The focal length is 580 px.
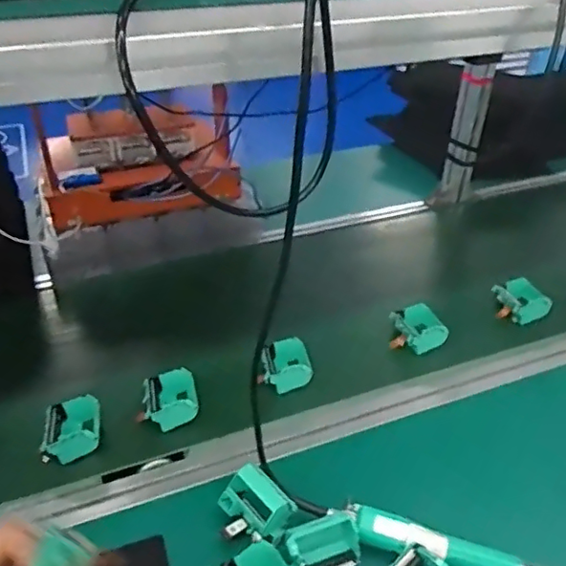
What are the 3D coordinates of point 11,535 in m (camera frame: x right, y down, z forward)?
(-0.166, 0.155, 0.355)

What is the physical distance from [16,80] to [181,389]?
455mm

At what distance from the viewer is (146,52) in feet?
1.352

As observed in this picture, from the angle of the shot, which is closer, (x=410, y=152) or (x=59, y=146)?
(x=59, y=146)

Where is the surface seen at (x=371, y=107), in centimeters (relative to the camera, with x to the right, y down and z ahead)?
(21.8, -43.3, 142.8)

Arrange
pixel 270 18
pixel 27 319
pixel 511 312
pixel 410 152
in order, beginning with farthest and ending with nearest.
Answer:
pixel 410 152
pixel 27 319
pixel 511 312
pixel 270 18

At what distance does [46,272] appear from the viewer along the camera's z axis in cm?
99.1

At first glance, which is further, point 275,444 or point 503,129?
point 503,129

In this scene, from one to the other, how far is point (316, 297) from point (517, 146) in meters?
0.539

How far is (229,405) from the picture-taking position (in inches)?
33.38

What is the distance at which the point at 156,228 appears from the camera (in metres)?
1.000

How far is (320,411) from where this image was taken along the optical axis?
74.8 cm

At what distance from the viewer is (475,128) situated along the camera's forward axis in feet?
3.716

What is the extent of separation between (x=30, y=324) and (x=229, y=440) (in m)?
0.634

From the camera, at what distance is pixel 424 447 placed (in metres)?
0.744

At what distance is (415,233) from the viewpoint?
48.63 inches

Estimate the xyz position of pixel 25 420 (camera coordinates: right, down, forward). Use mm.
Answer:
(-335, 178, 752)

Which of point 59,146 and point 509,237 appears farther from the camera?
point 509,237

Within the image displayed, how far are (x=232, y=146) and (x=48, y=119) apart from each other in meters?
0.307

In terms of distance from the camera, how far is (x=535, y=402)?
0.760 m

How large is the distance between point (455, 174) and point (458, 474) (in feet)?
2.200

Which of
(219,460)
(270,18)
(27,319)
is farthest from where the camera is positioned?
(27,319)

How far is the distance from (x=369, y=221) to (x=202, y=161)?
413mm
